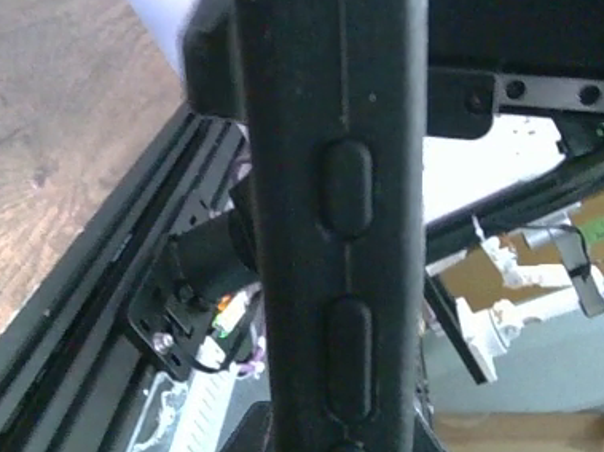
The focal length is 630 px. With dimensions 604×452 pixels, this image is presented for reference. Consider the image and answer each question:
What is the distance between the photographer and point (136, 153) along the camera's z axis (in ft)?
1.801

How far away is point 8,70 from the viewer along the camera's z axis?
0.442 metres

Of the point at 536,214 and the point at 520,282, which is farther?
the point at 520,282

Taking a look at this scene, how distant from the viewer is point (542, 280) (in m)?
1.322

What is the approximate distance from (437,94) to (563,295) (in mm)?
1345

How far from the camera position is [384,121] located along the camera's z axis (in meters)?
0.049

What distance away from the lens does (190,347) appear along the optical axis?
472 millimetres

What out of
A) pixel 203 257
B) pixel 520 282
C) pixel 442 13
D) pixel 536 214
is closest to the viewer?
pixel 442 13

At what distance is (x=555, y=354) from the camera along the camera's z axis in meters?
3.219

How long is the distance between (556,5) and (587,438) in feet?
11.777

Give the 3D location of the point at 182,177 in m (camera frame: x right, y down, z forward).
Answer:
(-0.113, -0.047, 0.600)

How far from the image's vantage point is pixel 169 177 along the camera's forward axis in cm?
58.7

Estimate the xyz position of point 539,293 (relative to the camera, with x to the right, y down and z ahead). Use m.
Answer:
(0.567, 0.161, 1.471)

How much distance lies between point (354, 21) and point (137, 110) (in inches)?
22.38

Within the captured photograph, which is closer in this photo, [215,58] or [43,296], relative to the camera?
[215,58]

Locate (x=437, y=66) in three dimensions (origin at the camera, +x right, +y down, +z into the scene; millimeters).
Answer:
(38, -45, 172)

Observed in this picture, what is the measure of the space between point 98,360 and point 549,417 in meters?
3.445

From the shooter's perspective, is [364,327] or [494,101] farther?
[494,101]

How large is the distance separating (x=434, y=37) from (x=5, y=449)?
290 mm

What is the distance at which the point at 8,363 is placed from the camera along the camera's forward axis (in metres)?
0.344

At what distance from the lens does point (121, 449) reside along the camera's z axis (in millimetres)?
378

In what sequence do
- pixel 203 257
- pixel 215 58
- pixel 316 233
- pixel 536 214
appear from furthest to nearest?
pixel 536 214 → pixel 203 257 → pixel 215 58 → pixel 316 233

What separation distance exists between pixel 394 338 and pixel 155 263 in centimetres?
44.2
